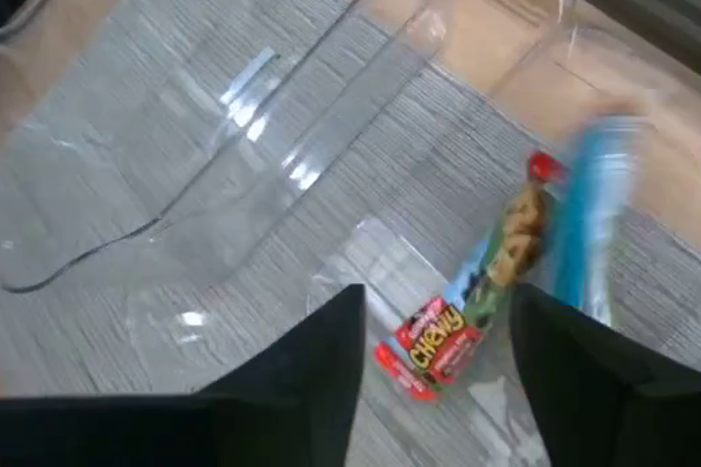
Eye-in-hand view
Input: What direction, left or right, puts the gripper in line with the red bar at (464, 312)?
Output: Right
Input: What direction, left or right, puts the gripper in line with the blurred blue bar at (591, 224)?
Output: Right
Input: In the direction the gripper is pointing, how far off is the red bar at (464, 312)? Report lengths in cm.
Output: 8.6 cm
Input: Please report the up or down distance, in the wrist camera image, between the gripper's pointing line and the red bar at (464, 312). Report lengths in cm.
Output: Down by 5.7 cm
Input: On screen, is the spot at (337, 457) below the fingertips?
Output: Yes
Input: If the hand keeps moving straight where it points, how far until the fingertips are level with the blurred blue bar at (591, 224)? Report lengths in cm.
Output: 10.0 cm
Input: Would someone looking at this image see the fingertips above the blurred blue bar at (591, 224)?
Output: No
